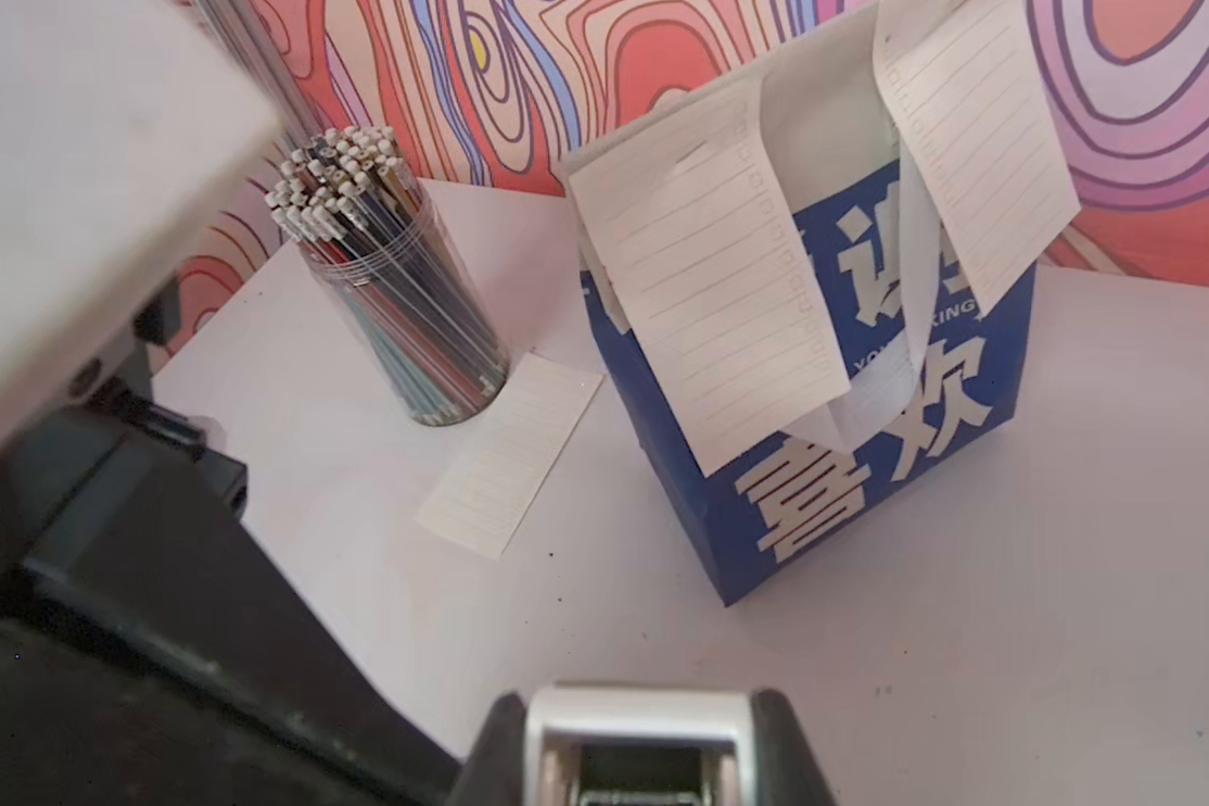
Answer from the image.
Of the pen cup and the lined receipt near (687, 217), which is a longer way from the camera? -> The pen cup
What's the grasp width for the lined receipt near (687, 217)? No need to be exact. Write numbers in words. -> Seven centimetres
